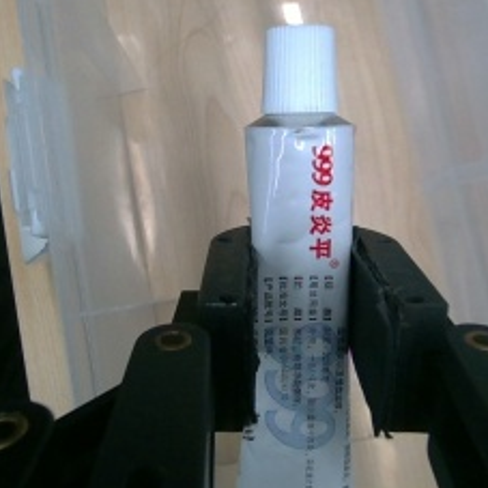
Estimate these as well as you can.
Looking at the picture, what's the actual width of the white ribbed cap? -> The white ribbed cap measures 0.014m across.
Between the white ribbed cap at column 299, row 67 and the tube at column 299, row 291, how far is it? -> From the tube to the white ribbed cap it is 0.044m.
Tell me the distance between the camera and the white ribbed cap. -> The distance from the camera to the white ribbed cap is 0.092m.
